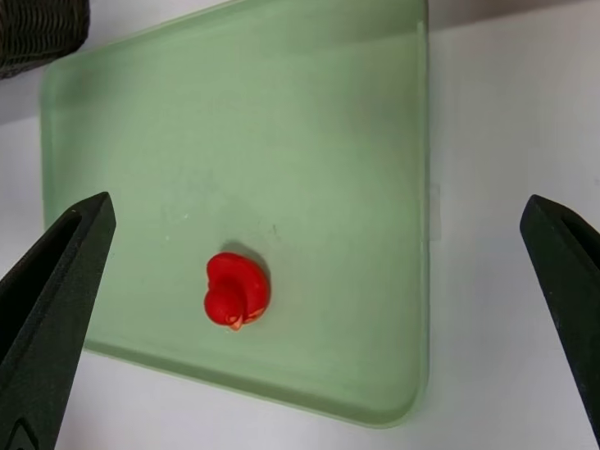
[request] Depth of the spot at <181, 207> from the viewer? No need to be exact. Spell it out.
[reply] forty-one centimetres
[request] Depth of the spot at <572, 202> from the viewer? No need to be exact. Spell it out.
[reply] twenty-six centimetres
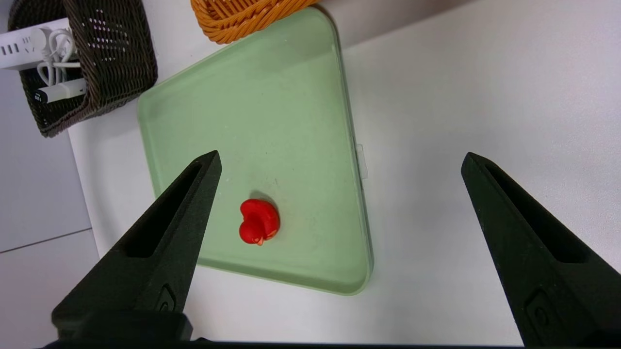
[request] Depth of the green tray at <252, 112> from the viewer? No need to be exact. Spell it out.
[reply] thirty-five centimetres
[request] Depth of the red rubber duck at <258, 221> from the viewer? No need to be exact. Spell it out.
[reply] thirty-four centimetres
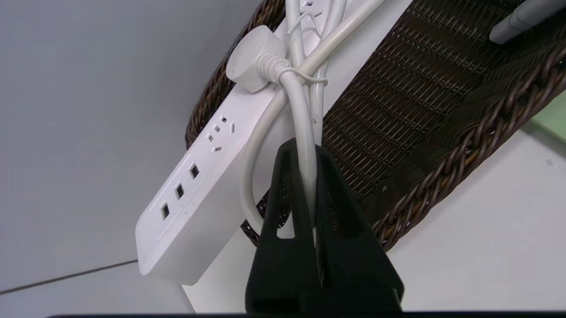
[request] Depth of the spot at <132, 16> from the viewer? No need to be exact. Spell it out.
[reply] nineteen centimetres
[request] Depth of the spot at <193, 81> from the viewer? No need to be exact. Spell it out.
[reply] twenty-six centimetres
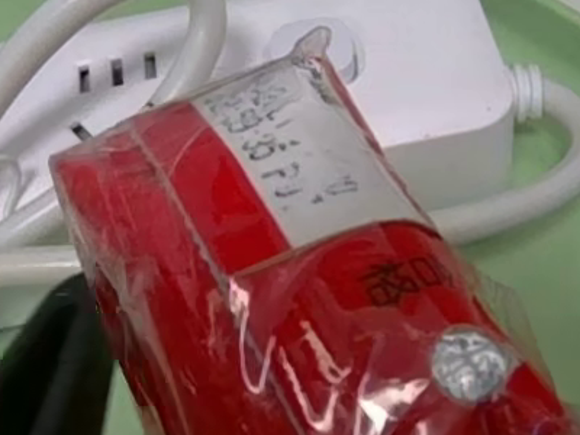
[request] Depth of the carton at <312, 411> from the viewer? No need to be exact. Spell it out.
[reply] seven centimetres
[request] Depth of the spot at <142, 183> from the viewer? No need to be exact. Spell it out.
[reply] eight centimetres
